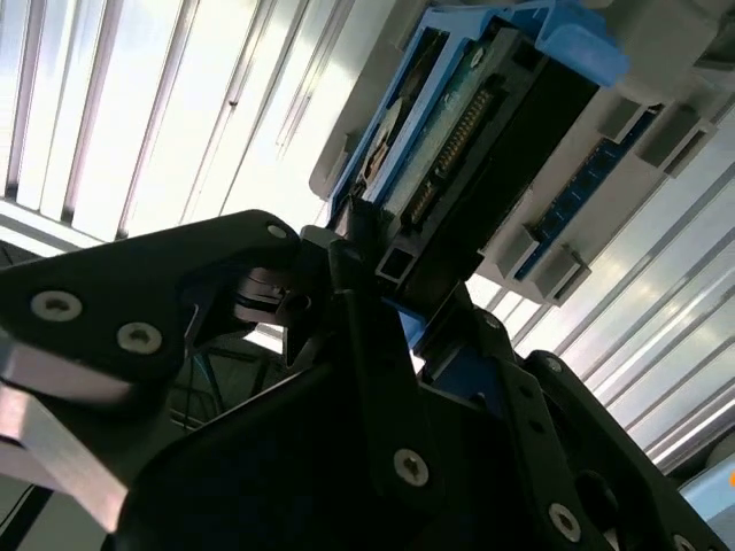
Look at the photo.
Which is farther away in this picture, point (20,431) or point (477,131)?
point (477,131)
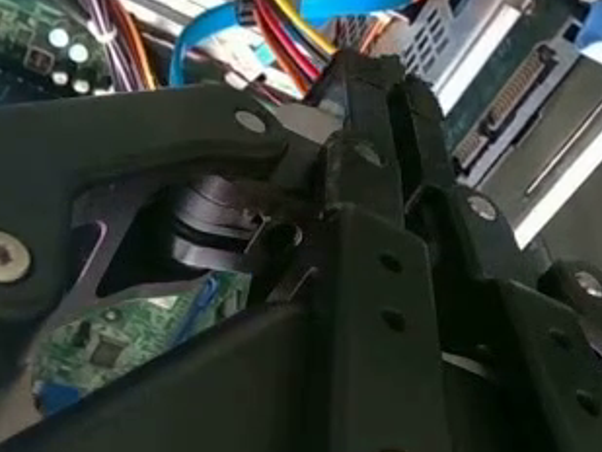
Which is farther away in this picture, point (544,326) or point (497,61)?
point (497,61)
